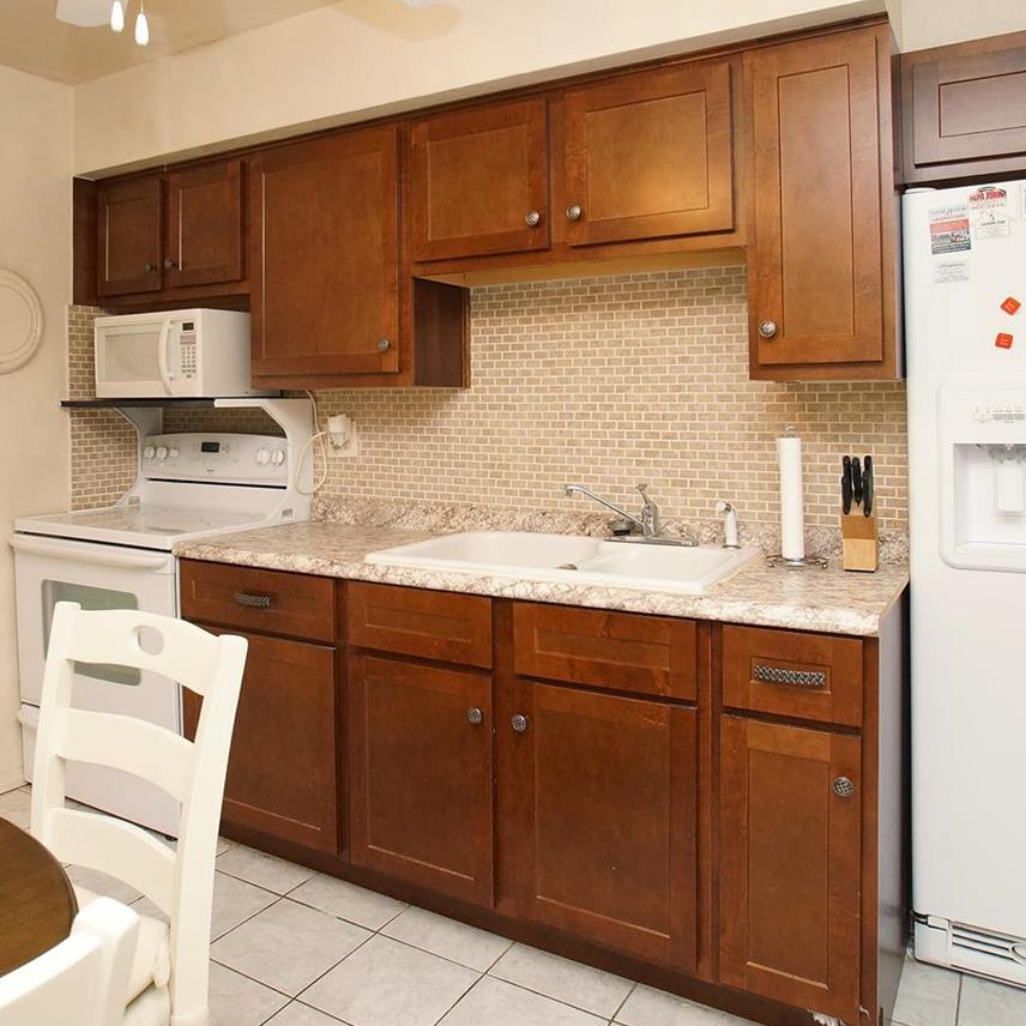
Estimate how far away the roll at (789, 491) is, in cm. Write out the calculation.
Opposite edges: (788, 432), (794, 566)
Real span ≈ 33.5 cm
Span in the image = √((794 − 788)² + (566 − 432)²) = 134 px
Focal length ≈ 850 px
Depth = focal length × real span / span in the image = 850 × 33.5 / 134 = 212.5 cm
